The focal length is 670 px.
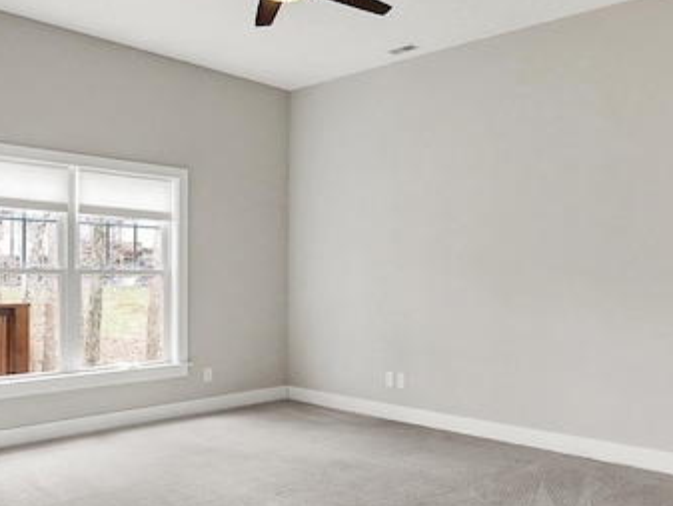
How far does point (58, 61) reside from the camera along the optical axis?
5533 mm

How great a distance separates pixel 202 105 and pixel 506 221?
3018mm

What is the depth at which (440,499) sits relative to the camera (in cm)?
370

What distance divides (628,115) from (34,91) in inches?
169

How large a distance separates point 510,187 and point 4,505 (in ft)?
12.6

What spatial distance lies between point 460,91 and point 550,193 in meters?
1.23

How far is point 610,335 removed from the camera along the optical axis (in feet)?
14.3

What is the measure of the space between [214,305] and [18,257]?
1632 mm

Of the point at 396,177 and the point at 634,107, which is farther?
the point at 396,177

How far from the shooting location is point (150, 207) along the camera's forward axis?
6.13 metres

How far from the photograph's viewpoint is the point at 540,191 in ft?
15.9

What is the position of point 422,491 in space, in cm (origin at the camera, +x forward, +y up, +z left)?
(385, -142, -51)

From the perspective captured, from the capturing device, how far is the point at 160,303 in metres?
6.23

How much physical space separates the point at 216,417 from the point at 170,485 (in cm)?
190

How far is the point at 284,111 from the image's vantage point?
702 centimetres

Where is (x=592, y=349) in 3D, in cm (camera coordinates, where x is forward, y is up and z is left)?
(447, -67, -181)

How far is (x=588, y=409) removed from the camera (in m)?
4.46

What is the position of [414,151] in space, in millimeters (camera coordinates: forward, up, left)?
(5792, 873, -690)

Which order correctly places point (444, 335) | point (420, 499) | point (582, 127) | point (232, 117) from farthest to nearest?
point (232, 117) → point (444, 335) → point (582, 127) → point (420, 499)

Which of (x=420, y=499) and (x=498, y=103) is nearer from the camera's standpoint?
(x=420, y=499)

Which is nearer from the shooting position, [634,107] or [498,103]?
[634,107]

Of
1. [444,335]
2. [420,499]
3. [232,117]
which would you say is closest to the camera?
[420,499]

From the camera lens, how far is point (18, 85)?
5341 millimetres
